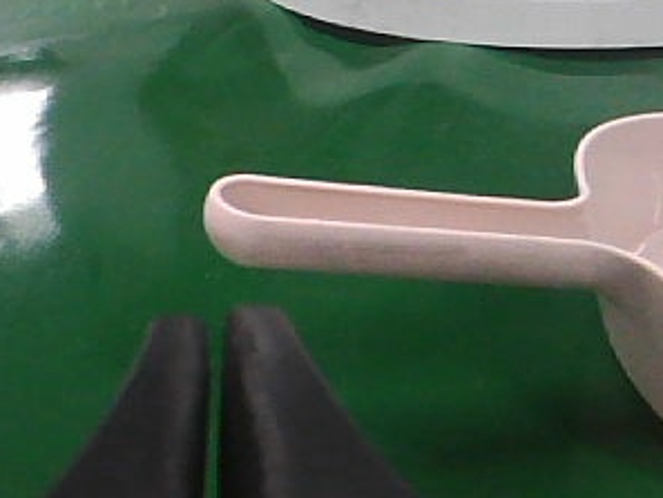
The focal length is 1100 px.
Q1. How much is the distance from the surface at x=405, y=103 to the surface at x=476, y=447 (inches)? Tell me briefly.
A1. The distance is about 11.1 inches.

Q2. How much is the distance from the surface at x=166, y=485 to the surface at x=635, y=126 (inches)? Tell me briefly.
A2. The distance is about 15.0 inches.

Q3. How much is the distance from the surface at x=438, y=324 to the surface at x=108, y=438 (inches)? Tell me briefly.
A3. The distance is about 13.4 inches.

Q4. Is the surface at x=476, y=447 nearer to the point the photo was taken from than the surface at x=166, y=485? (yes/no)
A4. no

